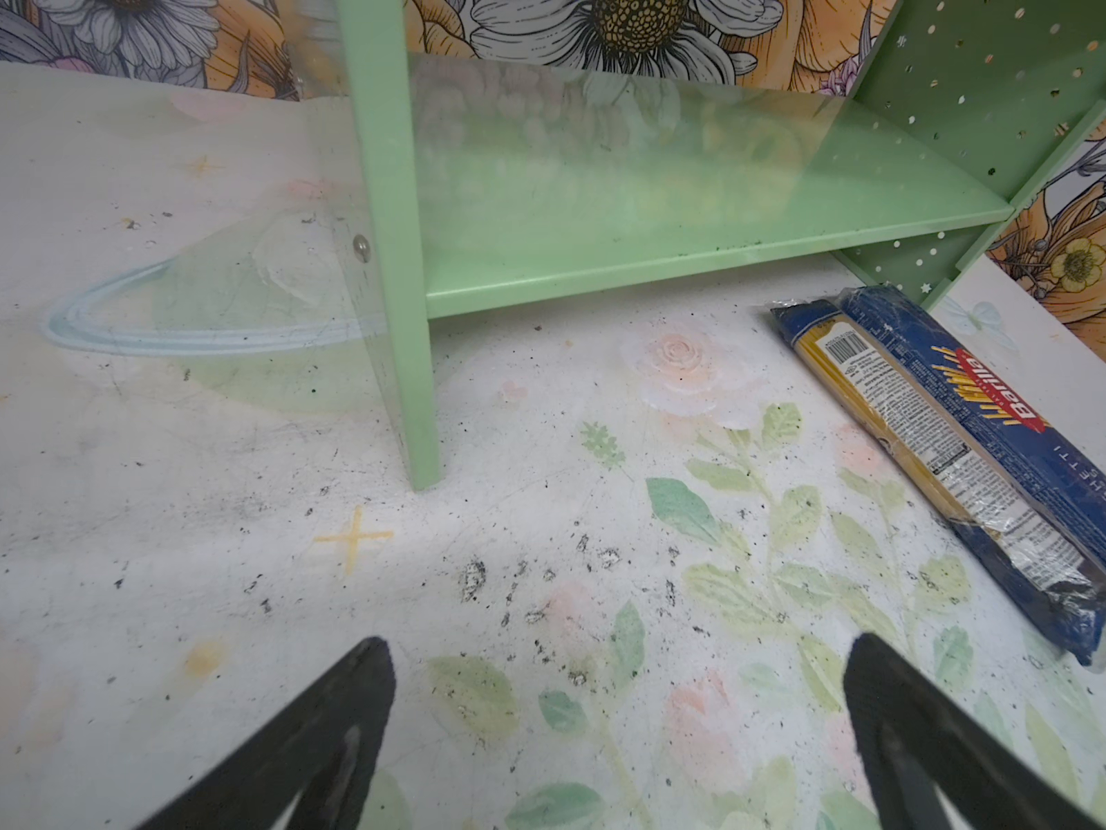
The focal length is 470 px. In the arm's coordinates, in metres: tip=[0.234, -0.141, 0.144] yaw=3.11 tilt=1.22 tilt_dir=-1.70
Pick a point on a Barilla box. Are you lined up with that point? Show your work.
Barilla box: pixel (1083, 503)
Spot straight below the gripper: (535, 764)
Gap right in the picture ≈ 0.362 m
Gap up in the picture ≈ 0.141 m
Picture right, in the arm's axes = (cos(yaw), sin(yaw)) = (cos(3.11), sin(3.11)) = (-1.000, 0.032)
Picture up, in the arm's axes = (-sin(yaw), cos(yaw)) = (-0.032, -1.000)
Move = gap right × picture right + gap up × picture up = 0.362 × (-1.000, 0.032) + 0.141 × (-0.032, -1.000) = (-0.367, -0.129) m
Goal = tip + move = (0.234, -0.141) + (-0.367, -0.129) = (-0.133, -0.270) m
Length of the move = √((-0.367)² + (-0.129)²) = 0.389 m
Lined up (within 0.02 m)? 0.389 ≥ 0.02, so no
